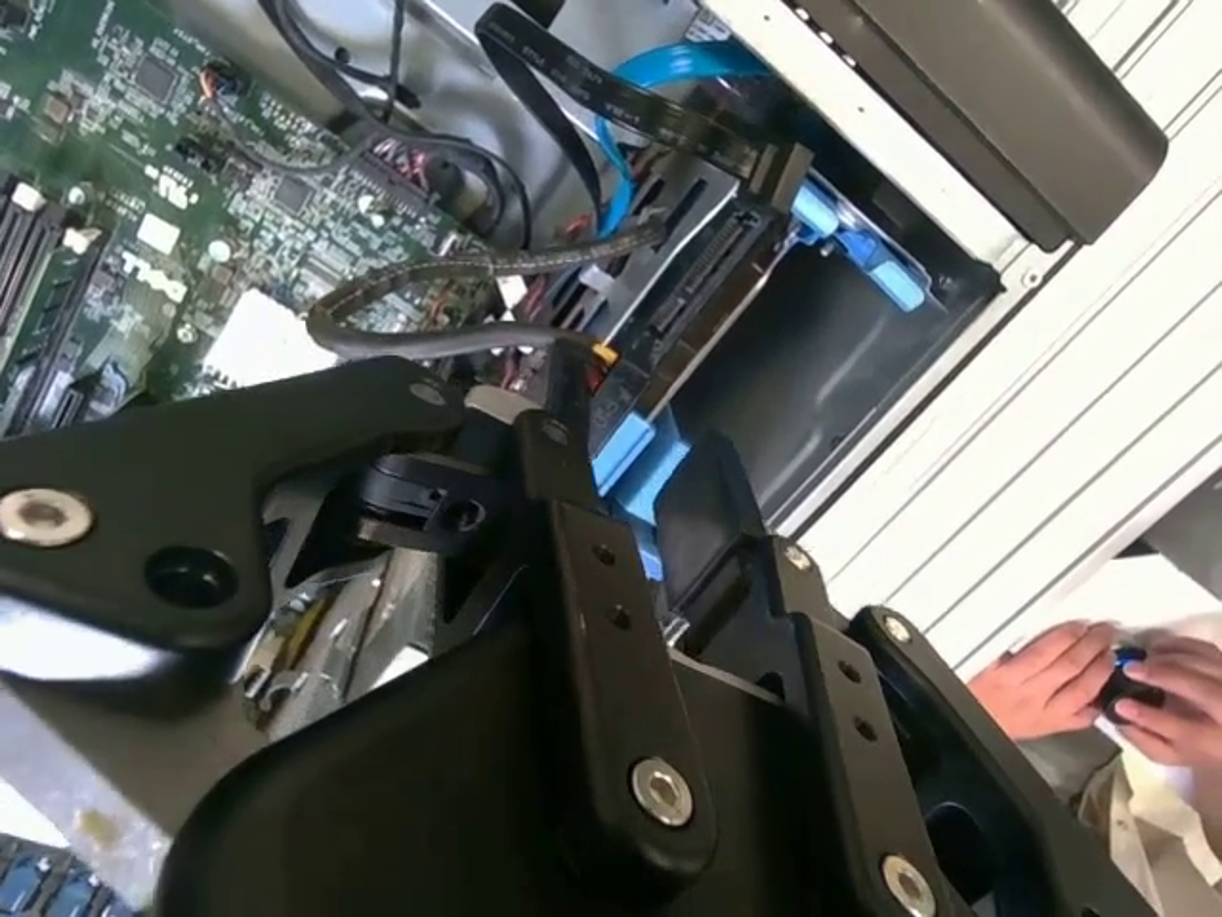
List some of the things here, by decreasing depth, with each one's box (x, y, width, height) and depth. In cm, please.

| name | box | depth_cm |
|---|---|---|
| green circuit board | [0, 0, 468, 434] | 30.2 |
| black sleeved cable | [206, 96, 164, 82] | 29.2 |
| black sleeved cable | [294, 42, 128, 67] | 29.0 |
| blue drive bracket | [594, 411, 95, 170] | 22.2 |
| blue drive bracket | [792, 181, 138, 132] | 17.9 |
| black ribbon cable | [475, 4, 293, 210] | 16.2 |

